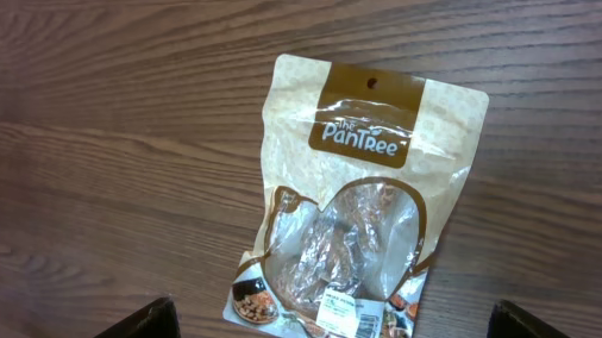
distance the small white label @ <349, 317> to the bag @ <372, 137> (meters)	0.137
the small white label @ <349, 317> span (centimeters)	4.9
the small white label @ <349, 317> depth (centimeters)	29.3
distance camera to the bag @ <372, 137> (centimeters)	27.1
